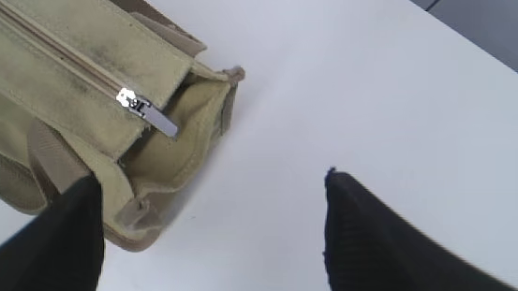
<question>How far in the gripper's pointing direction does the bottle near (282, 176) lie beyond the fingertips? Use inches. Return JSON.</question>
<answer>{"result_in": null}</answer>
